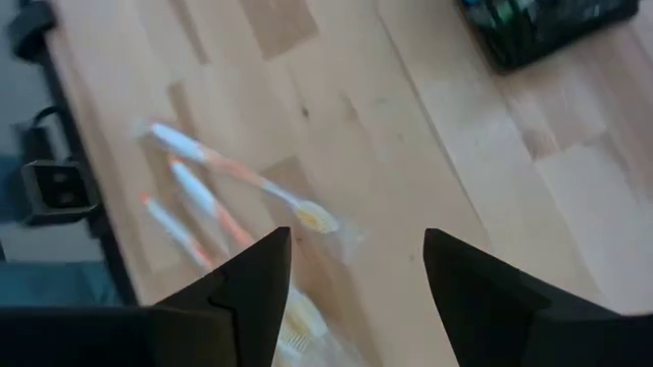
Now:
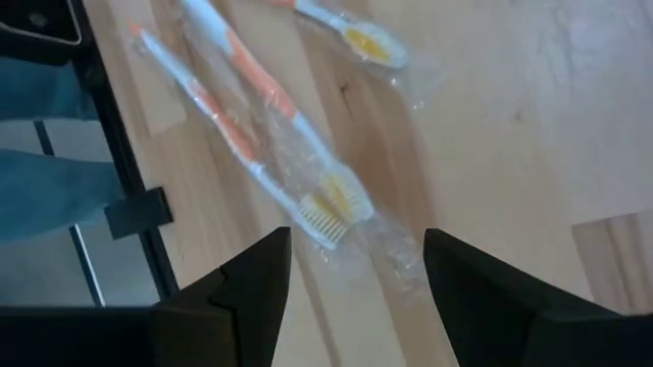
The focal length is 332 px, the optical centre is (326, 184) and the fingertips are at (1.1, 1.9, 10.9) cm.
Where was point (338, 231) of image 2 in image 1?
[302, 344]
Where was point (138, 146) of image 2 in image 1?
[139, 277]
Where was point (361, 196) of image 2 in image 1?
[316, 316]
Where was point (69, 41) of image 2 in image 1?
[85, 208]
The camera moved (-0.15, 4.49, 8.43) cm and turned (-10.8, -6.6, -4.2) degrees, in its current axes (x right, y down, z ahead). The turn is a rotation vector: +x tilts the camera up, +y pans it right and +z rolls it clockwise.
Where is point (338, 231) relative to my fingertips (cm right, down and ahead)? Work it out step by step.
Same point in image 1: (302, 344)
Lens distortion: small
Corrected for the turn = (302, 344) rotated by (10.8, 6.6, 4.2) degrees = (332, 272)
Shift in y = 272 - 231 = 41 px
Pixels from centre = 272 - 184 = 88 px
Depth = (focal length * move down - pixels from centre * move ahead) / shift = (332 * 4.49 - 88 * 8.43) / 41 = (1490.68 - 741.84) / 41 = 748.84 / 41 = 18.3 cm
Right of the camera = (x - centre x) * depth / focal length = (338 - 326) * 18.3 / 332 = 0.7 cm
Down from the camera = (y - centre y) * depth / focal length = (231 - 184) * 18.3 / 332 = 2.6 cm
From the fingertips = (right, down, depth) - fingertips = (0.7, 2.6, 18.3) - (1.1, 1.9, 10.9) = (-0.4, 0.7, 7.4) cm
Would the fingertips close on that exact spot? no
